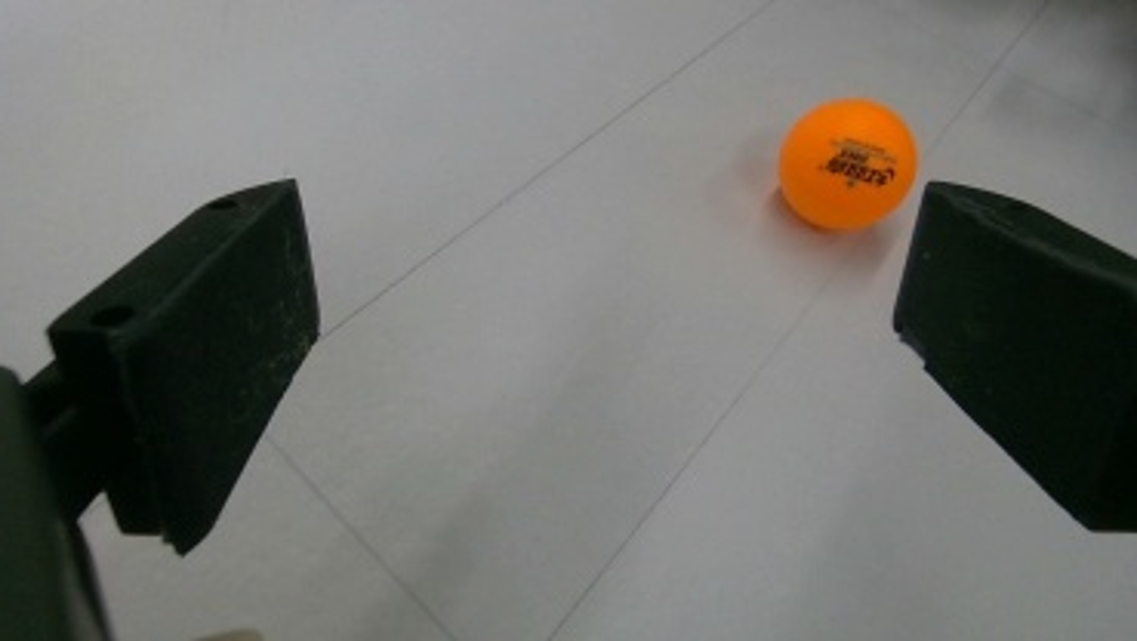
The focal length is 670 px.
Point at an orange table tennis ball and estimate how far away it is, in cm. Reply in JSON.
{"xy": [848, 161], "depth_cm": 19.1}
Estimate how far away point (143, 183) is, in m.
0.201
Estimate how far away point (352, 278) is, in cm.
18.9
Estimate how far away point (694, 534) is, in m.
0.158
